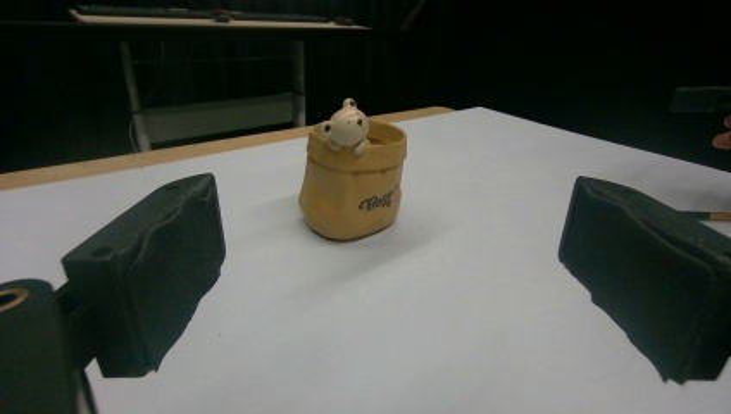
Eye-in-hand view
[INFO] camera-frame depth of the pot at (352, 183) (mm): 272
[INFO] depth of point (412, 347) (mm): 207
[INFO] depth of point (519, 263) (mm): 286
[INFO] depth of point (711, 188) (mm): 446
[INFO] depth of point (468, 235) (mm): 317
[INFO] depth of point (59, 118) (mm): 1579
